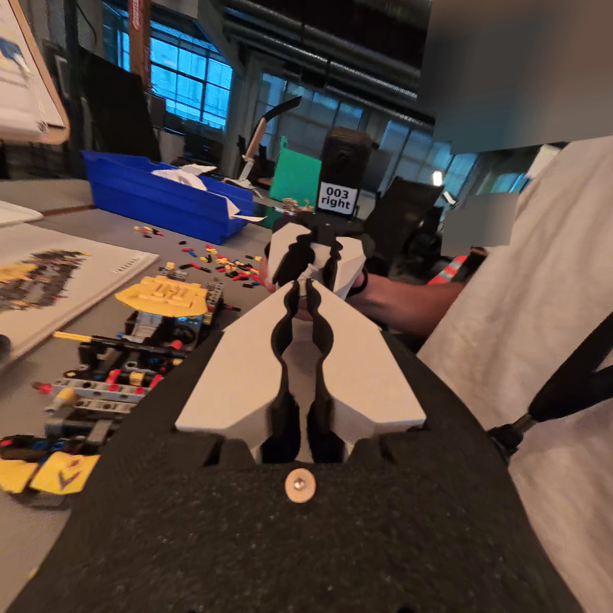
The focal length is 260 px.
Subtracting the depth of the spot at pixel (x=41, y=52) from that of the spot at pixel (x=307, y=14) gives 1.050 metres.
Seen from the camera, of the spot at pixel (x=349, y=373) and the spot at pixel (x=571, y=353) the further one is the spot at pixel (x=571, y=353).
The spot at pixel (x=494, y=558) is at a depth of 0.041 metres.
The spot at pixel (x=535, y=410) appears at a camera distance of 0.193 metres.
